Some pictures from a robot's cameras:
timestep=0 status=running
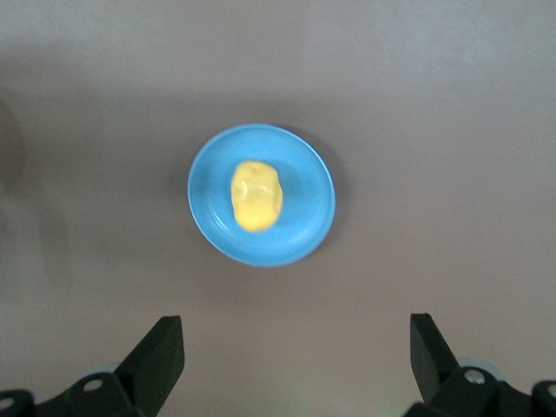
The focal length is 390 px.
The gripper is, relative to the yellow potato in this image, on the right.
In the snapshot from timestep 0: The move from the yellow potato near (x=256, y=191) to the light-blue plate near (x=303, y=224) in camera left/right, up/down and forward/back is 0.054 m right, 0.047 m down and 0.060 m forward.
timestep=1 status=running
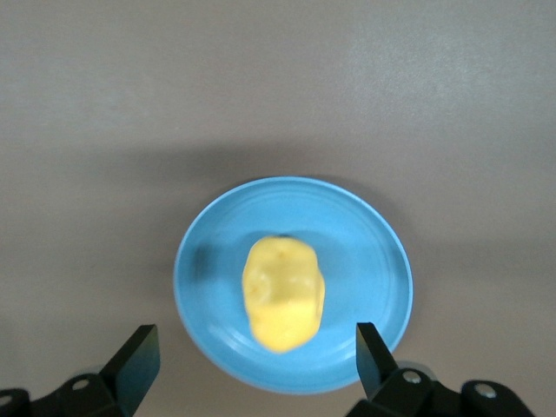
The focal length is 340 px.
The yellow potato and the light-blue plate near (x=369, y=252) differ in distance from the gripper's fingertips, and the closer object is the yellow potato.
